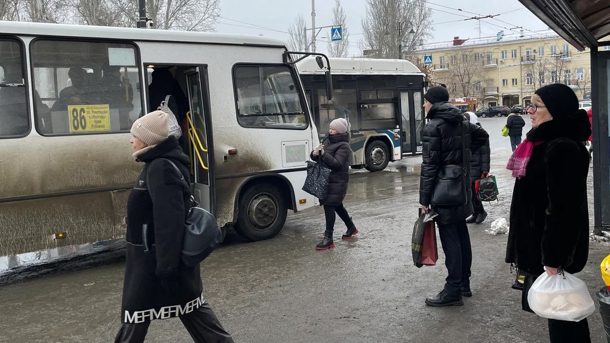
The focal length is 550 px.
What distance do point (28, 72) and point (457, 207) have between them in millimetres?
4736

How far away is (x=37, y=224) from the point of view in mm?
6066

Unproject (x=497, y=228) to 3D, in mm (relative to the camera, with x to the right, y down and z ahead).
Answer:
(2633, 780, 7594)

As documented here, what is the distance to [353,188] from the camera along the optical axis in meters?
13.3

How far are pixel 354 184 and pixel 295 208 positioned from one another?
20.6 ft

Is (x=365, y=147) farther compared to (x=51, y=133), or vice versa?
(x=365, y=147)

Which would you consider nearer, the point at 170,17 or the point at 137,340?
the point at 137,340

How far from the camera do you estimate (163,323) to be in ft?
15.7

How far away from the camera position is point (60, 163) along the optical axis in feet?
20.3

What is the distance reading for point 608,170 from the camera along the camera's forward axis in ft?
20.6

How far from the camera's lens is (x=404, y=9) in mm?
42781

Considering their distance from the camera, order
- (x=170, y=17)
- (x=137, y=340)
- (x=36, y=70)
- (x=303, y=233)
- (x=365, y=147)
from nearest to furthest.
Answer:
(x=137, y=340) → (x=36, y=70) → (x=303, y=233) → (x=365, y=147) → (x=170, y=17)

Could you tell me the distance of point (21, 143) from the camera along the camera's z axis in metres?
5.95

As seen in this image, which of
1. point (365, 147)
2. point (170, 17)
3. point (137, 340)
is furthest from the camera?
point (170, 17)

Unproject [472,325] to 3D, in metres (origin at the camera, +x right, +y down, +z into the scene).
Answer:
(1.35, 1.24, 4.45)

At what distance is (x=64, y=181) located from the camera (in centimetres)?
620

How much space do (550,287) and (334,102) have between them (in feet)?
42.2

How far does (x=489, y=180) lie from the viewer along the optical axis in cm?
781

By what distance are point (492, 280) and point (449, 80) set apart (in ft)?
253

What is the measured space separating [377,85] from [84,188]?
11.7m

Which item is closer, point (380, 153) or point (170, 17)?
point (380, 153)

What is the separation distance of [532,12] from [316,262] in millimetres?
3640

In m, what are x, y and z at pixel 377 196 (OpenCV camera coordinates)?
(1.53, 0.54, 11.67)
